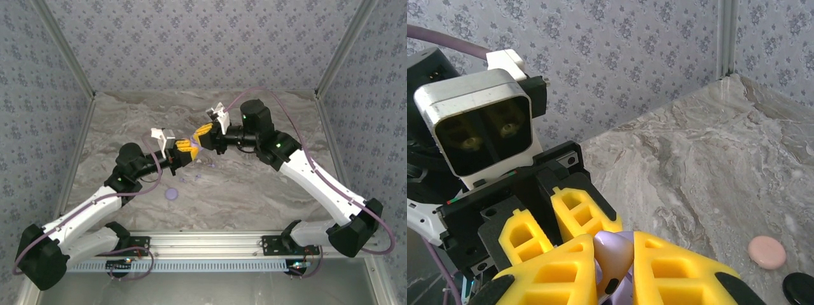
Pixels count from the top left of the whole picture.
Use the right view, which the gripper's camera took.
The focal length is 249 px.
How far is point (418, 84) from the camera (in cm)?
18.2
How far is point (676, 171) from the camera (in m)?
0.55
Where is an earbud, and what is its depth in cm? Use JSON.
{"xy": [617, 255], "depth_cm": 8.5}
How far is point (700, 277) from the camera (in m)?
0.06
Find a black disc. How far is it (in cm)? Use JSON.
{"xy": [798, 289], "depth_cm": 32.9}
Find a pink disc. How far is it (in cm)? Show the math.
Pixel: (767, 252)
Endpoints: (757, 264), (777, 240)
Apparent size = √((777 − 757)² + (264 − 240)²) = 31 px
Actual size ≈ 4.8 cm
Depth = focal length × actual size / apparent size = 249 × 4.8 / 31 = 38.6 cm
